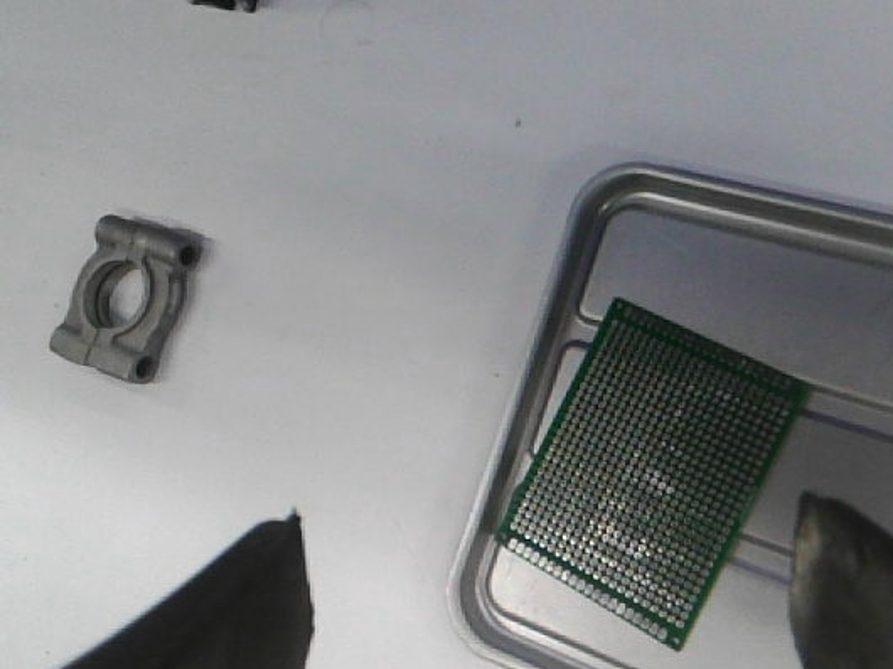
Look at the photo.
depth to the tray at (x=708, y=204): 8.9 inches
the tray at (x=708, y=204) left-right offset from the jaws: 1.8 inches right
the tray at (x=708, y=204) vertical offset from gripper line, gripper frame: 1.1 inches up
